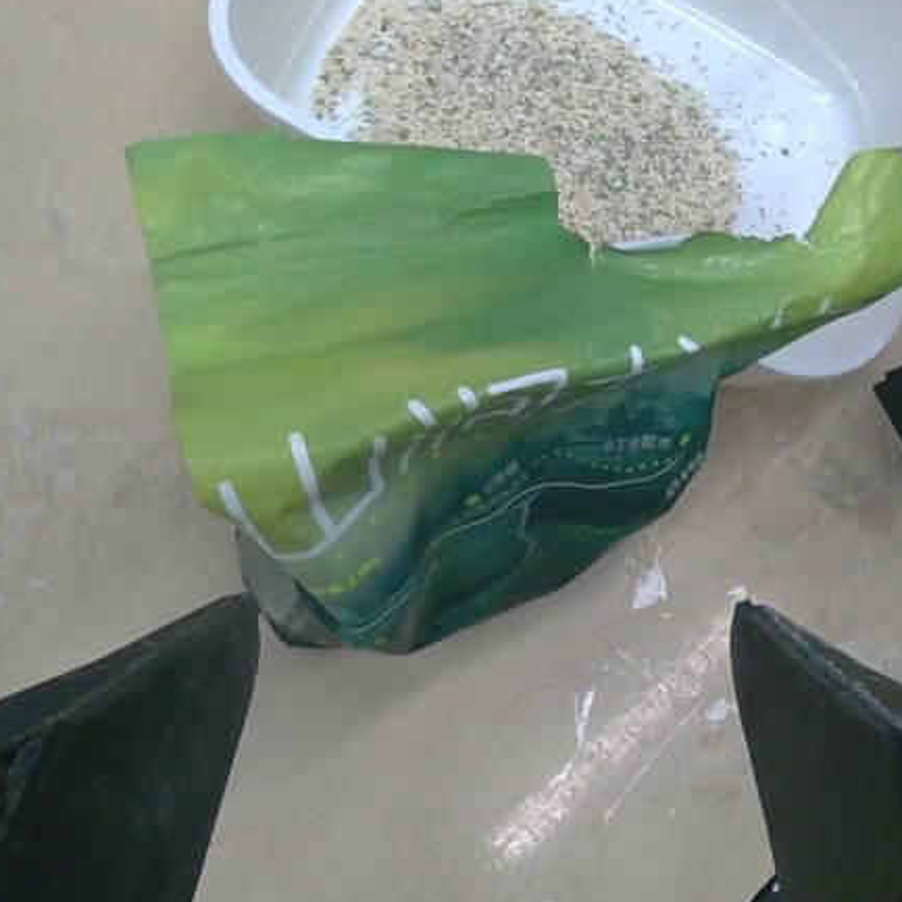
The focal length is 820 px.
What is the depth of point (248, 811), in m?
0.347
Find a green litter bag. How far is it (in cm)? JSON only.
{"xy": [434, 403], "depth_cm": 20.0}
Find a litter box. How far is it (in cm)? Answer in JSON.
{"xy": [846, 63], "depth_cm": 49.4}
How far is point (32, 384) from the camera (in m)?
0.373
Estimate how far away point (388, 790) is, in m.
0.360
